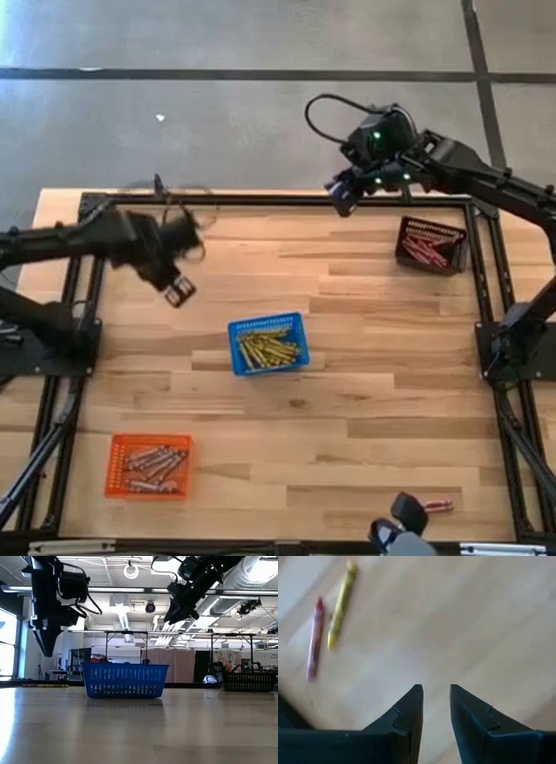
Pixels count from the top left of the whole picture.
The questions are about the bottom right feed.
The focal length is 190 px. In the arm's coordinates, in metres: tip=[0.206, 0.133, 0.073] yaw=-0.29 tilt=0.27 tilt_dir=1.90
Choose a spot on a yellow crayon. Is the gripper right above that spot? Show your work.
Yellow crayon: at (341, 605)
Spot straight below the gripper: (444, 669)
Offset right in the image ≈ -0.107 m
Offset up in the image ≈ 0.067 m
Image right, in the arm's axes = (cos(yaw), sin(yaw)) = (cos(-0.29), sin(-0.29)) = (0.958, -0.286)
Image up, in the arm's axes = (-sin(yaw), cos(yaw)) = (0.286, 0.958)
Move = offset right × image right + offset up × image up = -0.107 × (0.958, -0.286) + 0.067 × (0.286, 0.958) = (-0.083, 0.095) m
Target = tip + move = (0.206, 0.133) + (-0.083, 0.095) = (0.123, 0.228) m
Length of the move = √((-0.083)² + 0.095²) = 0.126 m
Lined up (within 0.02 m)? 0.126 ≥ 0.02, so no
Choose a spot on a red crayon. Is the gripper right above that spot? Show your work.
Red crayon: at (315, 638)
Spot straight below the gripper: (444, 669)
Offset right in the image ≈ -0.144 m
Offset up in the image ≈ 0.033 m
Image right, in the arm's axes = (cos(yaw), sin(yaw)) = (cos(-0.29), sin(-0.29)) = (0.958, -0.286)
Image up, in the arm's axes = (-sin(yaw), cos(yaw)) = (0.286, 0.958)
Move = offset right × image right + offset up × image up = -0.144 × (0.958, -0.286) + 0.033 × (0.286, 0.958) = (-0.129, 0.073) m
Target = tip + move = (0.206, 0.133) + (-0.129, 0.073) = (0.077, 0.206) m
Length of the move = √((-0.129)² + 0.073²) = 0.148 m
Lined up (within 0.02 m)? 0.148 ≥ 0.02, so no
